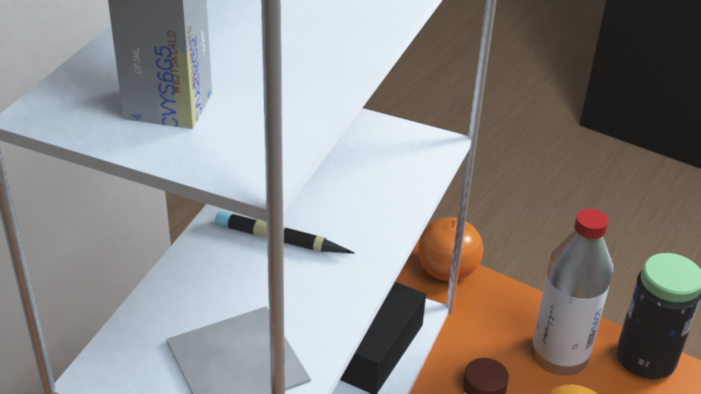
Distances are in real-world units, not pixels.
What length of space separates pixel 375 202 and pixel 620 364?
36.5 cm

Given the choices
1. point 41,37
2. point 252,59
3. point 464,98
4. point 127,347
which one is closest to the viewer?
point 252,59

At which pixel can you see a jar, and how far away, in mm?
[659,316], 1006 mm

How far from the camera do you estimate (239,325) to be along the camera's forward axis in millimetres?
777

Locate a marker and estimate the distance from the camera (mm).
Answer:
[289, 233], 848 mm

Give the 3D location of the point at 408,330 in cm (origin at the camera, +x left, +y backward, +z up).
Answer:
(-6.0, -105.6, -13.9)

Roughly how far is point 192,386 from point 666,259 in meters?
0.527

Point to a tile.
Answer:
(233, 356)

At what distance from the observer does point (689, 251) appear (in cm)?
231.6

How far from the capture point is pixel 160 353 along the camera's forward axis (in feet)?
2.482

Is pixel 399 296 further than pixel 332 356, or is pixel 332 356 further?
pixel 399 296

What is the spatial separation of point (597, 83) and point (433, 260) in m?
1.588

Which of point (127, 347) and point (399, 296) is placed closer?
point (127, 347)

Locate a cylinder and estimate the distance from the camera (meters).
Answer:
(485, 377), 1.036 meters

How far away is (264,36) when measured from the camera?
46.0 centimetres

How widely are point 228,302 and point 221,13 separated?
9.28 inches

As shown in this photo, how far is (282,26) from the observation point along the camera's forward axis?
67.8 cm

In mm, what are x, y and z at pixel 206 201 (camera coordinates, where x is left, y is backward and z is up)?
(77, -545, -2)

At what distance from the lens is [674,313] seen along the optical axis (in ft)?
3.277

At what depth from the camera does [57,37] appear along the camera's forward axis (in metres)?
1.183

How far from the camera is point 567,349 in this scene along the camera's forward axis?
104.3 cm
